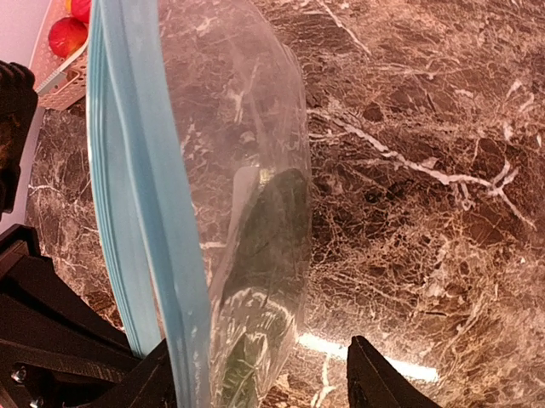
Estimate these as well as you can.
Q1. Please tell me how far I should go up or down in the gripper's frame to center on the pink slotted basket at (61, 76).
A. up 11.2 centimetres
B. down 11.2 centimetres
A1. A.

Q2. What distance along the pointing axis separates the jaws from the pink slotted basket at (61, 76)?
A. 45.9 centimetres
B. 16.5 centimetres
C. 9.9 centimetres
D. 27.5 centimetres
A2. D.

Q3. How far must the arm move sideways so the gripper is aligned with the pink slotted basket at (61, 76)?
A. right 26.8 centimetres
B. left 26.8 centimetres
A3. B.

